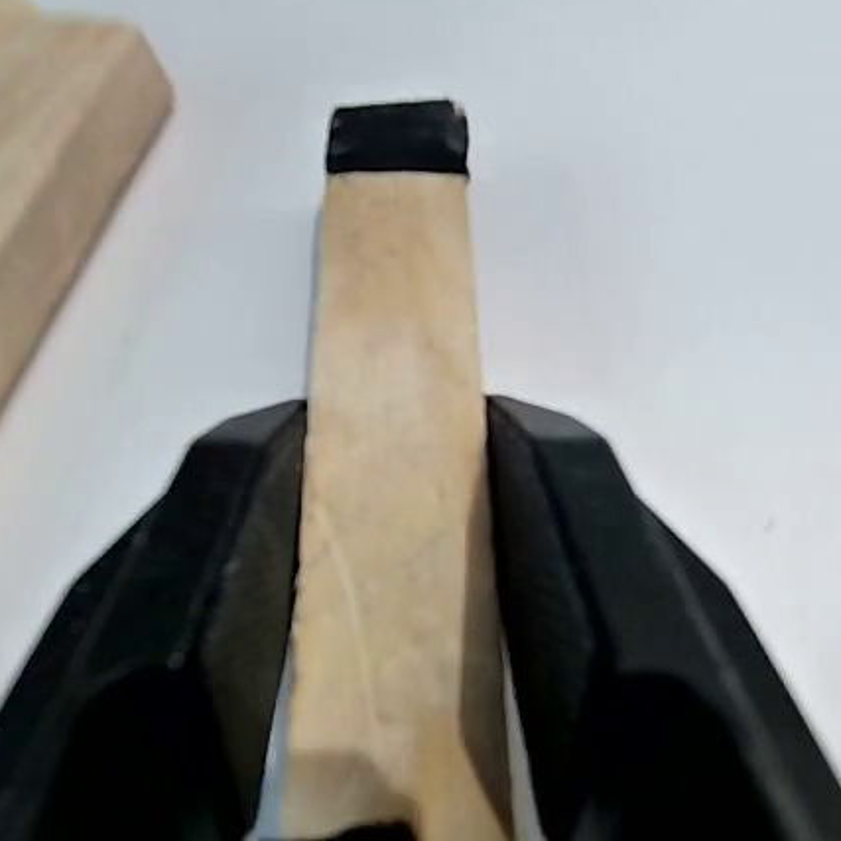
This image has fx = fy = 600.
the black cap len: 1.1 inches.
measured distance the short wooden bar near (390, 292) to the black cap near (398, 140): 1.4 inches.
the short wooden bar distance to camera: 4.0 inches.
